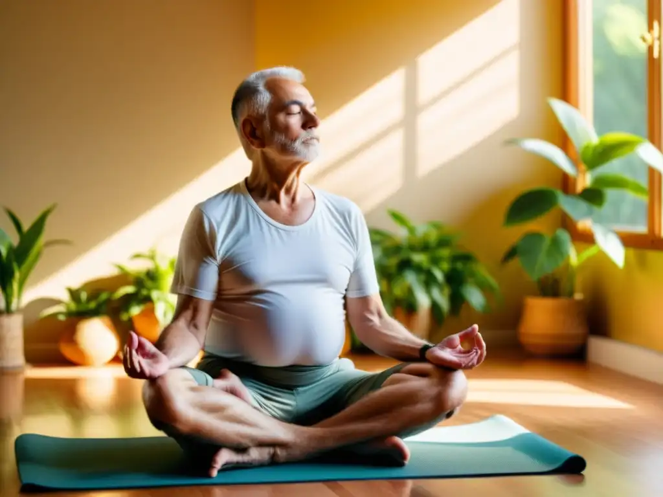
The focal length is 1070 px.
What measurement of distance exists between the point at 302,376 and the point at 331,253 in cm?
38

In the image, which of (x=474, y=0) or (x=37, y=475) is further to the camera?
(x=474, y=0)

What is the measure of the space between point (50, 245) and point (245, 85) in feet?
9.42

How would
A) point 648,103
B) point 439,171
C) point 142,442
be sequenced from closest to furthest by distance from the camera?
point 142,442 < point 648,103 < point 439,171

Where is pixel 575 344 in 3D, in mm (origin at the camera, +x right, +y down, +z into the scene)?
(1268, 500, 5582)

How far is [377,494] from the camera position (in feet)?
9.02

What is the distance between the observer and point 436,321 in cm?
580

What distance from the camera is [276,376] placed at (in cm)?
317

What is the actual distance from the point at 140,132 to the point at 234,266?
2.87 meters

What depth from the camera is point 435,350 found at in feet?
9.98

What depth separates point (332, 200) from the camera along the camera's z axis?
132 inches

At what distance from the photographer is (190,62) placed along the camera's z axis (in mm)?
5828

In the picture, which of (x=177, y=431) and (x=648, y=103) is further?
(x=648, y=103)

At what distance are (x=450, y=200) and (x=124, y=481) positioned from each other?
355 centimetres

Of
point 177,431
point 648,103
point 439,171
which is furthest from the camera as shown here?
point 439,171

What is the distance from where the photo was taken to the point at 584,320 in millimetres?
5613

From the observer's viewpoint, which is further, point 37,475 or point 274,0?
point 274,0

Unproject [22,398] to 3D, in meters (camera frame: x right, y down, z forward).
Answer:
(-1.28, 0.62, 4.45)

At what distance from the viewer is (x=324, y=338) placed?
10.4 feet

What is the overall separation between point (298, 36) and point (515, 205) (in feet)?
4.94

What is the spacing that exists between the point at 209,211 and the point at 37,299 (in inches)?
115

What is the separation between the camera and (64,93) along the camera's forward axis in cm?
573

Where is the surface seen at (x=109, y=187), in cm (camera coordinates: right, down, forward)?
(-120, -33, 580)
